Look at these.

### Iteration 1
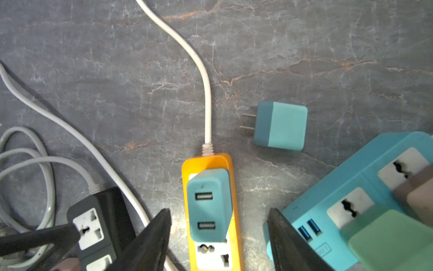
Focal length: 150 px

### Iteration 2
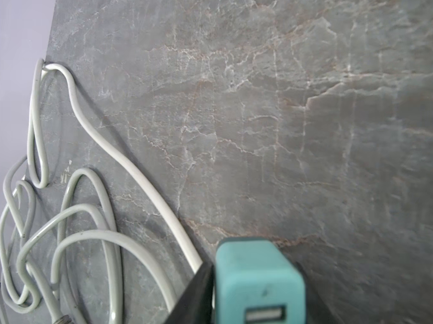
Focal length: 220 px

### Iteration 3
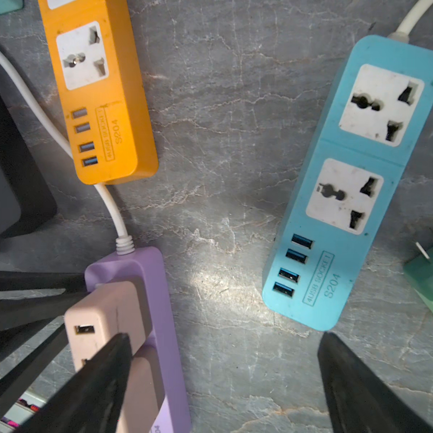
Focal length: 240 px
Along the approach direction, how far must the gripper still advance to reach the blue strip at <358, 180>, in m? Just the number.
0.068
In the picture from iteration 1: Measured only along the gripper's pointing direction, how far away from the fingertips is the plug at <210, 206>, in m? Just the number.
0.009
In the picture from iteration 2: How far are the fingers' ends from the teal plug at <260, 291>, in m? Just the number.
0.035
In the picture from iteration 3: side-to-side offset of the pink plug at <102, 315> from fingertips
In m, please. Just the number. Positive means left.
+0.063
